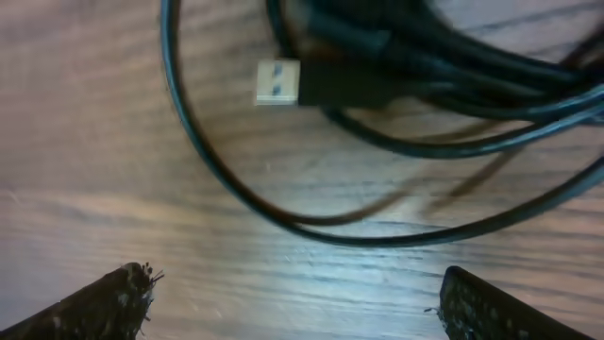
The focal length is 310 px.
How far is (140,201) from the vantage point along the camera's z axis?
5.44 inches

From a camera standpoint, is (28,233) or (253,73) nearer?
(253,73)

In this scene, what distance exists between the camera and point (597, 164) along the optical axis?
9.9cm

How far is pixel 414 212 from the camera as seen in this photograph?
116 mm

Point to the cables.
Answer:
(426, 70)

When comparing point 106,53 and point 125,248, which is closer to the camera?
point 106,53

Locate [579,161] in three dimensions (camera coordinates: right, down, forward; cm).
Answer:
(9.2, -0.2, 9.9)

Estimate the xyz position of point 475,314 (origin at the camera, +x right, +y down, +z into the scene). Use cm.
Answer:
(4.5, 3.7, 7.8)

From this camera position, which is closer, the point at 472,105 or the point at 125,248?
the point at 472,105

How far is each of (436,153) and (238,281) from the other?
0.343ft

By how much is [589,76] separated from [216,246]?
146 mm

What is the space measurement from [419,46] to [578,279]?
0.108m

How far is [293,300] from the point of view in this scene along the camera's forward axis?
0.143 metres

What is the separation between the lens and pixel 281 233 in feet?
0.428

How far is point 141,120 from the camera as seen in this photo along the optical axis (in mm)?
123

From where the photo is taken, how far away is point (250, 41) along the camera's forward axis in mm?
104

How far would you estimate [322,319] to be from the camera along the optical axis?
0.145 meters

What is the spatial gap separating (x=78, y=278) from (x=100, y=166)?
0.247ft
